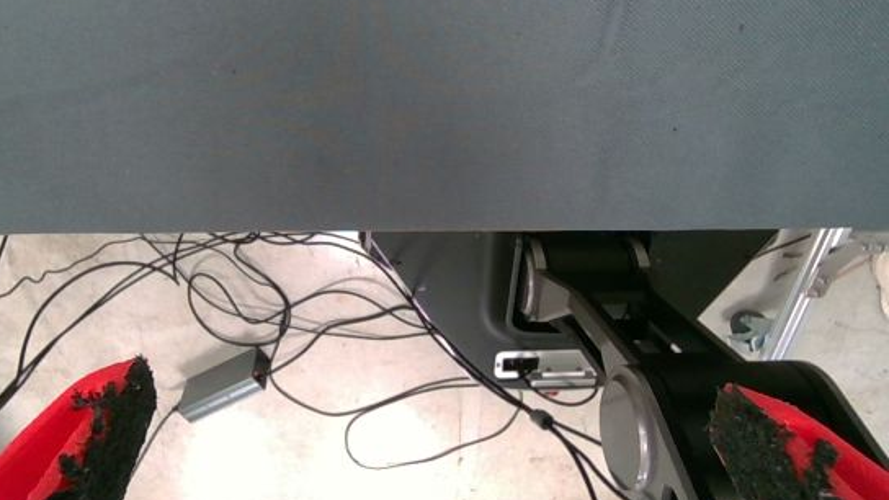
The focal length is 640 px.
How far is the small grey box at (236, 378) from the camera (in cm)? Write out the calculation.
Real size ≈ 23.3 cm
Opposite edges: (179, 404), (269, 364)
Size in the image = √((269 - 179)² + (404 - 364)²) = 98 px
Distance from the camera = focal length · real size / size in the image = 640 · 23.3 / 98 = 152.2 cm
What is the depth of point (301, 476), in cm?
172.8
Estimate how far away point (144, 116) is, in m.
0.227
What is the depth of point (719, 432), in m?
0.097
